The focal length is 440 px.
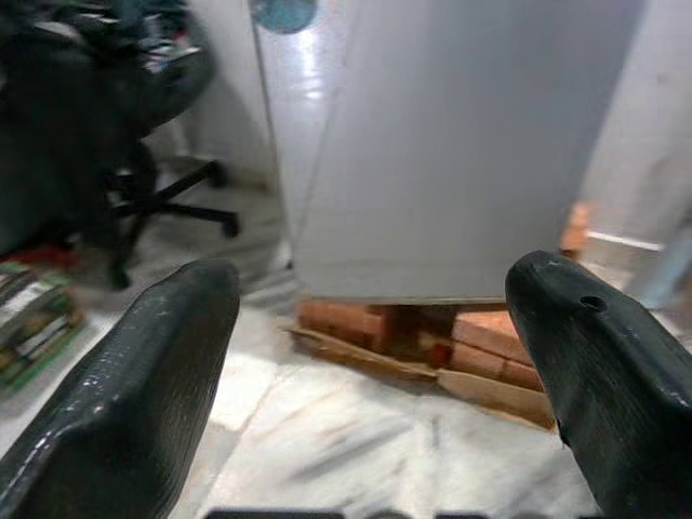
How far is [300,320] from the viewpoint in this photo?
1.022 meters

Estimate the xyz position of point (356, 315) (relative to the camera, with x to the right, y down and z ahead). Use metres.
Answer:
(0.012, 0.123, 0.937)

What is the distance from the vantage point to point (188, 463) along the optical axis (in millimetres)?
76

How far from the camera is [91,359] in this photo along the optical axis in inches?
2.40

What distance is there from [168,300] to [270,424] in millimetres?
898

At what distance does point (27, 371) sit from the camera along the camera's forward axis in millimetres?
988

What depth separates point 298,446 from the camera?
85.6 centimetres

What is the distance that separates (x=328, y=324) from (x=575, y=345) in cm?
93.2

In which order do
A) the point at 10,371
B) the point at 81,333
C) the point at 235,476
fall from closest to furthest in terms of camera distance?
the point at 235,476
the point at 10,371
the point at 81,333

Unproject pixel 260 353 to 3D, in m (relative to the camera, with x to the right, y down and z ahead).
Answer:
(-0.214, 0.224, 1.027)

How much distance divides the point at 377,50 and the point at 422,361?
660 millimetres

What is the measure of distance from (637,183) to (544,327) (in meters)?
1.115

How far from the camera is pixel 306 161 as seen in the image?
676 millimetres

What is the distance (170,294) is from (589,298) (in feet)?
0.236

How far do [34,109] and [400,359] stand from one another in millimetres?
918

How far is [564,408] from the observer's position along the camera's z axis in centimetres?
7.8

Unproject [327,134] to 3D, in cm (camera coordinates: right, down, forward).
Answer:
(-3.5, -18.1, 63.9)

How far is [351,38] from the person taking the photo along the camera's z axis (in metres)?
0.546

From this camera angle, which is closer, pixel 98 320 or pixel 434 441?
pixel 434 441

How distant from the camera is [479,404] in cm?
88.8

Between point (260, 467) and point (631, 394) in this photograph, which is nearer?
point (631, 394)

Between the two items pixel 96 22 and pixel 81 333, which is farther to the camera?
pixel 81 333

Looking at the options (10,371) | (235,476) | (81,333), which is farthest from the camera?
(81,333)
